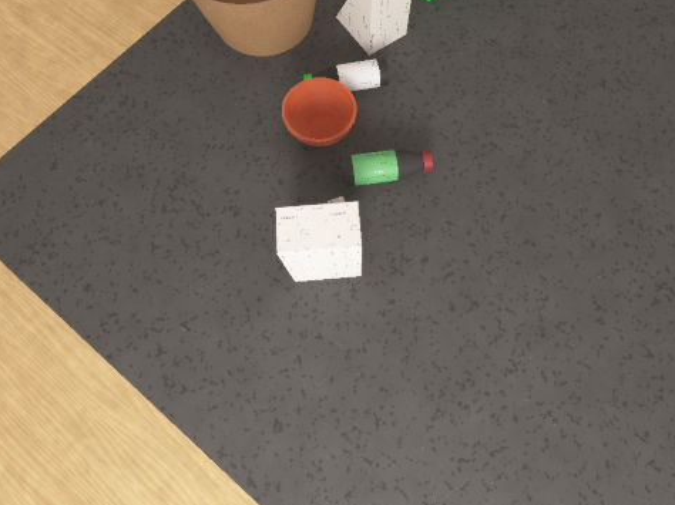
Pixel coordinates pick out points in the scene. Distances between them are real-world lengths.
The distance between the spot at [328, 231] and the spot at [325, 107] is 0.295 meters.
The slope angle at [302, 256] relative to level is 88 degrees.
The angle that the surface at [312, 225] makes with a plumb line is 90 degrees.
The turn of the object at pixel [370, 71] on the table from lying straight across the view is 10 degrees.
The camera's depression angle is 75 degrees.
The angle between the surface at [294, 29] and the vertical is 12 degrees.
